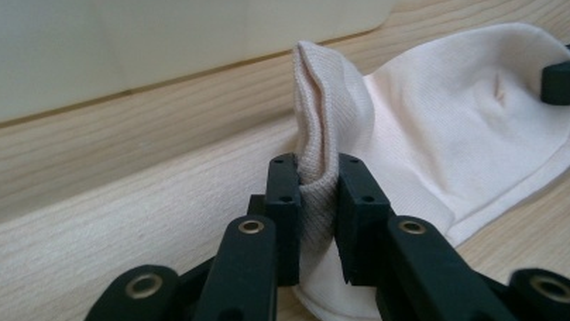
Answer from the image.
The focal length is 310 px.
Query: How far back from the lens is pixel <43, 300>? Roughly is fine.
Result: 10 cm.
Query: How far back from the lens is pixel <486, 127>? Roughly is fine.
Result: 15 cm.
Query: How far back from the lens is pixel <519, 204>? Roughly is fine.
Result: 14 cm.
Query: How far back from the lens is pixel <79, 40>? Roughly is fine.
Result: 11 cm.
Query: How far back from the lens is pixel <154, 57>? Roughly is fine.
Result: 13 cm.
